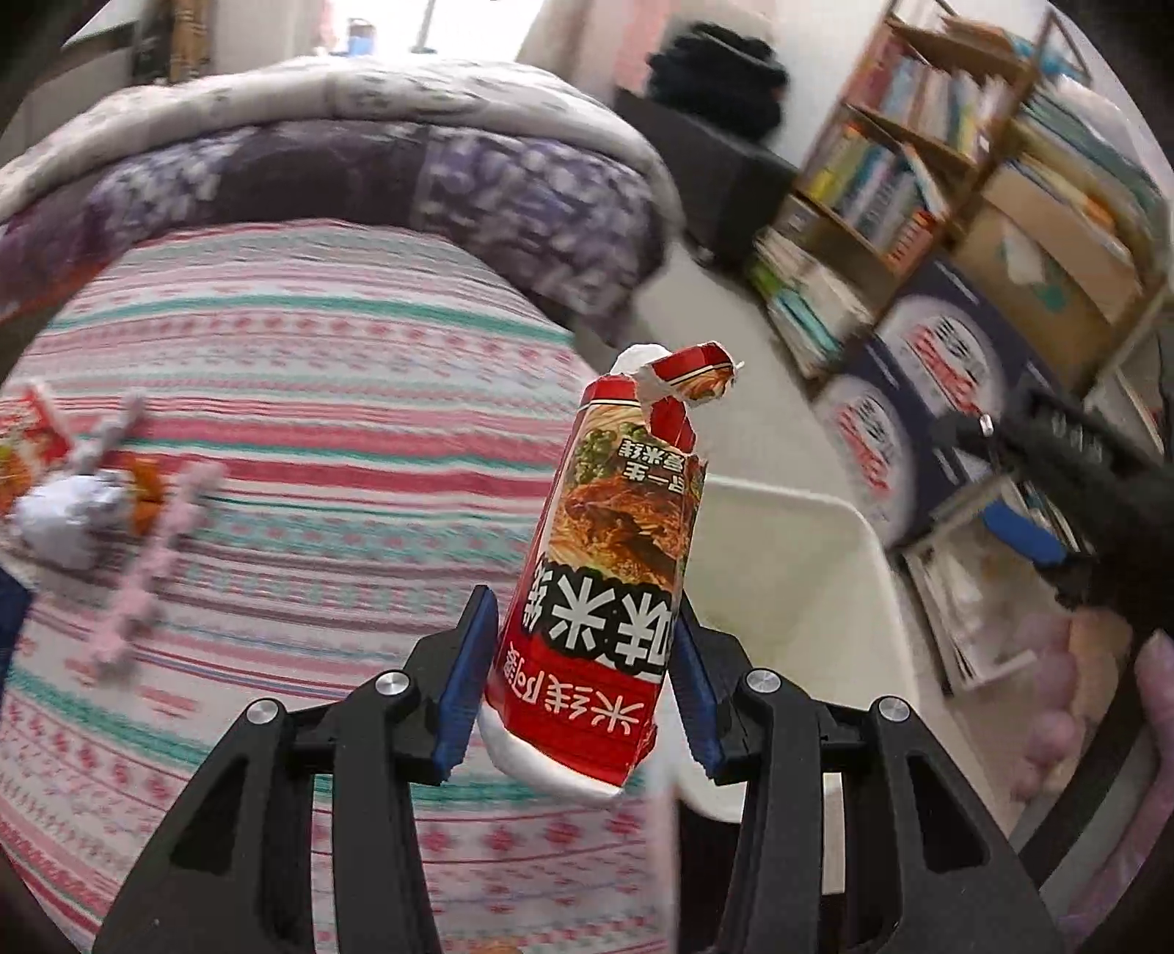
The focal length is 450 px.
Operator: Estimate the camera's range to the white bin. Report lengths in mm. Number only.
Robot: 390
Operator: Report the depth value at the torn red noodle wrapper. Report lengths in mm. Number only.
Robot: 95
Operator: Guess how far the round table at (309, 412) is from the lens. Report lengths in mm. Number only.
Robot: 245
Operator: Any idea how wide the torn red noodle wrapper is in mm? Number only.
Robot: 36
